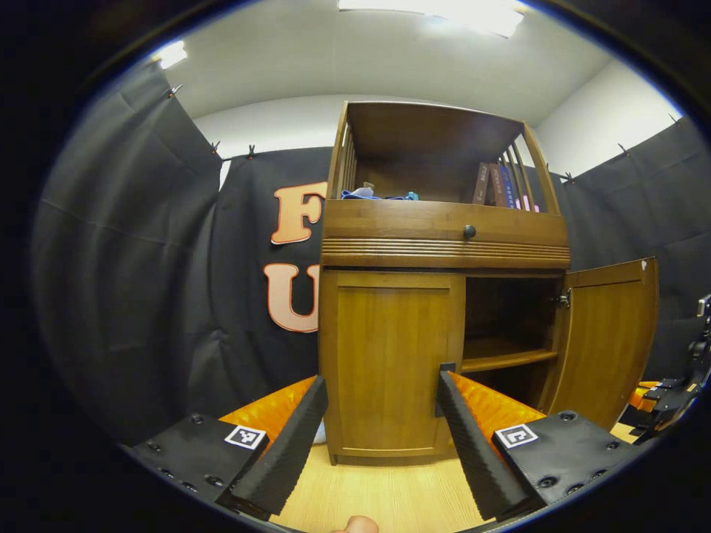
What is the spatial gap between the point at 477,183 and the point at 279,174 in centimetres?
90.8

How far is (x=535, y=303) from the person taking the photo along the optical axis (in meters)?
0.502

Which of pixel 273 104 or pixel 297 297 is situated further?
pixel 273 104

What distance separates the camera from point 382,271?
16.67 inches

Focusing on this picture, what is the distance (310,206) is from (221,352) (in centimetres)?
82.5

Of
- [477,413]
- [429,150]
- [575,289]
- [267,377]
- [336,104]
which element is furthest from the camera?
[336,104]

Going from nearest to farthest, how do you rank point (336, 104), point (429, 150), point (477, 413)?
point (477, 413)
point (429, 150)
point (336, 104)

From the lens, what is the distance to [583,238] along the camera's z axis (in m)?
0.872

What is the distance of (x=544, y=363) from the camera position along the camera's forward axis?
405 mm

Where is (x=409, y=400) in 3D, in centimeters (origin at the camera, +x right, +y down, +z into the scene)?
(10.0, 30.7, 39.9)

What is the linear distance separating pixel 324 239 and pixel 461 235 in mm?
260

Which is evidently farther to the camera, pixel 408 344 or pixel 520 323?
pixel 520 323

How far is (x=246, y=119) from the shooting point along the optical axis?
1676 mm

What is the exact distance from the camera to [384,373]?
1.347 ft

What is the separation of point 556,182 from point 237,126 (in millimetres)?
2600

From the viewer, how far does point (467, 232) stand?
401mm

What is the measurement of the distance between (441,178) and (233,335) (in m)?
1.162

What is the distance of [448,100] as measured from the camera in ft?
5.293

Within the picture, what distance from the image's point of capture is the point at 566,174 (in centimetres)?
90.9

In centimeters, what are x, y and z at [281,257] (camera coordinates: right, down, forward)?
(-31.1, -4.1, 96.3)

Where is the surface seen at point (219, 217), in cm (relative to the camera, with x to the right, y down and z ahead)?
(-66.0, -26.6, 98.7)

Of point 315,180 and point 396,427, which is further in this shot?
point 315,180

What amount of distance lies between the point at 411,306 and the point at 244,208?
0.982m
